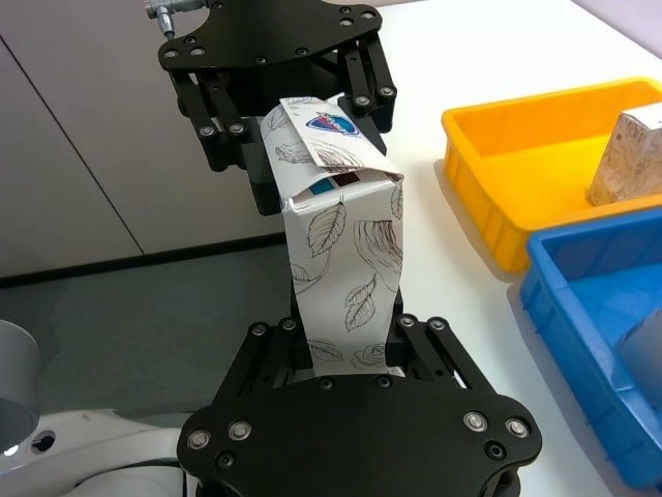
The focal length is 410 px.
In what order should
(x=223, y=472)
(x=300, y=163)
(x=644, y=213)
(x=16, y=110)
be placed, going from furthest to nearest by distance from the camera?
(x=16, y=110) → (x=644, y=213) → (x=300, y=163) → (x=223, y=472)

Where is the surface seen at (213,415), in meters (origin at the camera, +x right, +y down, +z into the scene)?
(-0.034, 0.048, 0.115)

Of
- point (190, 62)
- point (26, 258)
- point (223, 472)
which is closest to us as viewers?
point (223, 472)

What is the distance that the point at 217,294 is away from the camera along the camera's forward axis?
136.3 centimetres

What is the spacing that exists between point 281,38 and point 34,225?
1449mm

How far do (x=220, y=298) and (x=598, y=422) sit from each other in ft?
3.95

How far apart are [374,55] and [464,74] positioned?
530 mm

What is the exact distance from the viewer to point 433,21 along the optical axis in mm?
764

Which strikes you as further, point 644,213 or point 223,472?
point 644,213

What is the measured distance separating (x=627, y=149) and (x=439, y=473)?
37.6cm

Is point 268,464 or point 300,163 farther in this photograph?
point 300,163

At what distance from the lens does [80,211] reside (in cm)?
126.5

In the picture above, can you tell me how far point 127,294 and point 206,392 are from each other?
519mm

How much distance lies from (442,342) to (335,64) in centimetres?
12.3

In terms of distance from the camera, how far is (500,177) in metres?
0.46

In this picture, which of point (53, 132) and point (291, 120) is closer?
point (291, 120)

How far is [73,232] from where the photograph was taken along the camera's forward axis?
1.33m

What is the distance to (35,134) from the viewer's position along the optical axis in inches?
41.33

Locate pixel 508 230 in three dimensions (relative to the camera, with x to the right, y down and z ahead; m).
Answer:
(0.152, -0.014, 0.351)

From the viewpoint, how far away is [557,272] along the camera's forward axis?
0.30 meters

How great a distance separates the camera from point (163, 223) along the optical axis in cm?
134.8

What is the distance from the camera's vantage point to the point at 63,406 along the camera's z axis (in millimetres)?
1188

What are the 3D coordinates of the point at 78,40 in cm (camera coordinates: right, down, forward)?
(-56.9, -45.9, 89.9)
